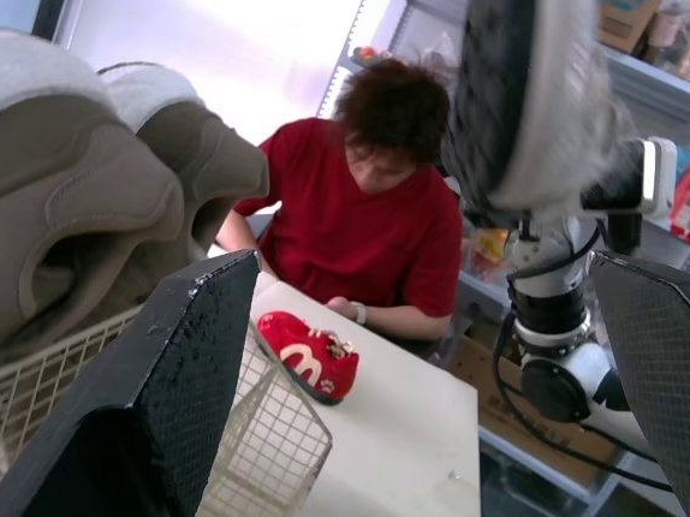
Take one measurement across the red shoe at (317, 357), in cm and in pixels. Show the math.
Physical size ~ 14.5 cm
Edge pixels: (271, 311), (349, 388)
Size in pixels = sqrt((349 - 271)**2 + (388 - 311)**2) = 110 px
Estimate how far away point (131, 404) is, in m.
0.055
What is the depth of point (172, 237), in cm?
23.5
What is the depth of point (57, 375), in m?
0.228
